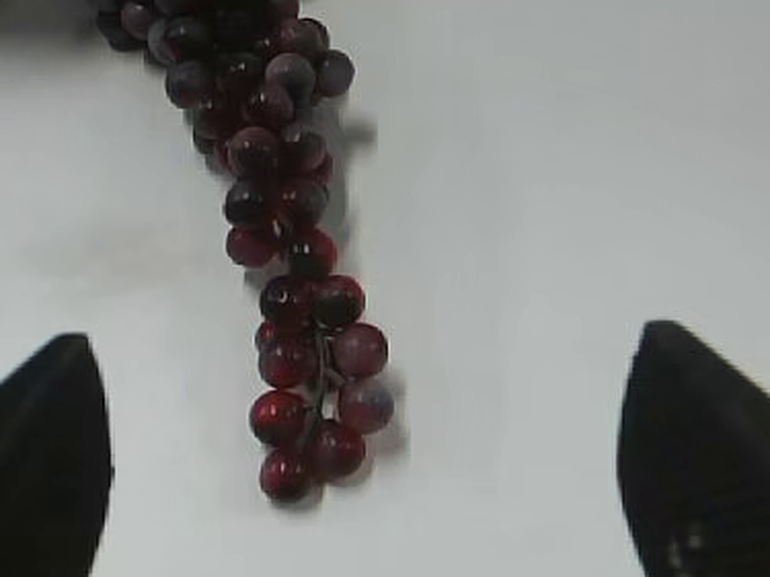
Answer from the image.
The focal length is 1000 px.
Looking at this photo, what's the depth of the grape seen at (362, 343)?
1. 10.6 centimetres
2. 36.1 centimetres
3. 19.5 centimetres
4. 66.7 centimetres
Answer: 2.
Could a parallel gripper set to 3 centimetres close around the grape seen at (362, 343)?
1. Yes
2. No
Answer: 1.
